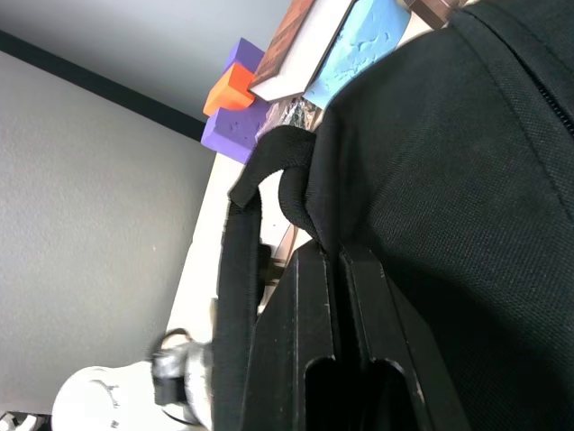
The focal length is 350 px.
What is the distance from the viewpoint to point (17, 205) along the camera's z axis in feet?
2.064

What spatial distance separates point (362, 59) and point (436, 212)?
32.1cm

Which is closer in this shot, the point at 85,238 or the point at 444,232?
the point at 444,232

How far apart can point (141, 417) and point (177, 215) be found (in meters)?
0.571

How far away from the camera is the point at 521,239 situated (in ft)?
0.271

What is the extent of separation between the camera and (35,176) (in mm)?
652

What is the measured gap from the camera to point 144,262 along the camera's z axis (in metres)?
0.721

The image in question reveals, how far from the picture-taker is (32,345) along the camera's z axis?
0.611 metres

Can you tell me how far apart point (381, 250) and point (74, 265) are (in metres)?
0.702

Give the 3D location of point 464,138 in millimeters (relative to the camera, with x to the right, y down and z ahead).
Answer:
(52, -23, 104)

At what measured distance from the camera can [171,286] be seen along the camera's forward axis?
2.432 feet

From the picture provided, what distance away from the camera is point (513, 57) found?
0.342 ft

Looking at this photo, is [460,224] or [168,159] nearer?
[460,224]

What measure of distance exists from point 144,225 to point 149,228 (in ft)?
0.034

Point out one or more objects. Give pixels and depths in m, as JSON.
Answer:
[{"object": "strap handle", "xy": [240, 270], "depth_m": 0.116}]

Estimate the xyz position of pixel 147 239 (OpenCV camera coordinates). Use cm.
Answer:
(-28.7, 4.9, 73.3)

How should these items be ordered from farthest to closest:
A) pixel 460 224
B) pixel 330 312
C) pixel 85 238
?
pixel 85 238 > pixel 460 224 > pixel 330 312

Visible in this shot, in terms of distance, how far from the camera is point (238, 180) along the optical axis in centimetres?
12.3
